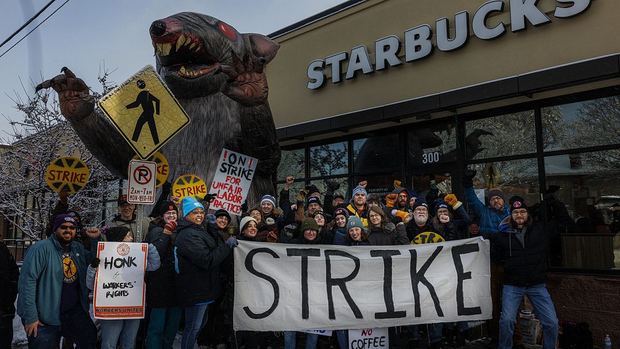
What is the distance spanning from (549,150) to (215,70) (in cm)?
507

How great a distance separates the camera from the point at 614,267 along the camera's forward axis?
5965mm

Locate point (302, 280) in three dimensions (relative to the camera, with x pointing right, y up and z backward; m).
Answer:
(-0.08, -1.09, -4.74)

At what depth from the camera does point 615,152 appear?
6180mm

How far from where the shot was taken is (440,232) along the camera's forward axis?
5.41 m

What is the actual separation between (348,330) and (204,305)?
147cm

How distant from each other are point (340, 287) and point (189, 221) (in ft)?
5.50

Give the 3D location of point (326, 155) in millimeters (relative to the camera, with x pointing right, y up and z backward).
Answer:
(365, 414, -9930)

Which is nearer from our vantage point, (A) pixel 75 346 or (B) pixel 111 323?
(B) pixel 111 323

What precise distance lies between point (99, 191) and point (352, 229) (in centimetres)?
719

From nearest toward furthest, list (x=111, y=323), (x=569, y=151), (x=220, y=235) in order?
(x=111, y=323)
(x=220, y=235)
(x=569, y=151)

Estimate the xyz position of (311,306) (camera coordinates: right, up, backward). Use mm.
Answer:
(15, -1335, -4672)

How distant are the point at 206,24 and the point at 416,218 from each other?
3.18m

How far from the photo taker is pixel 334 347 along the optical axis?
18.2 feet

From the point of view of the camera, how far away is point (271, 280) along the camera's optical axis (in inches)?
184

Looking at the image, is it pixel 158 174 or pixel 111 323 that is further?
pixel 158 174

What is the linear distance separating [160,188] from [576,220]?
219 inches

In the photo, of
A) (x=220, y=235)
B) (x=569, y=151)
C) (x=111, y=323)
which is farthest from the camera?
(x=569, y=151)

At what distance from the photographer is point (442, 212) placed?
17.7 ft

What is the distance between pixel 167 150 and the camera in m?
5.34

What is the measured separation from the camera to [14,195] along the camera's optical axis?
10289 mm

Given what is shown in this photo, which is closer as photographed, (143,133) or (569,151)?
(143,133)

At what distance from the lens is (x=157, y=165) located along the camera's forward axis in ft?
16.7
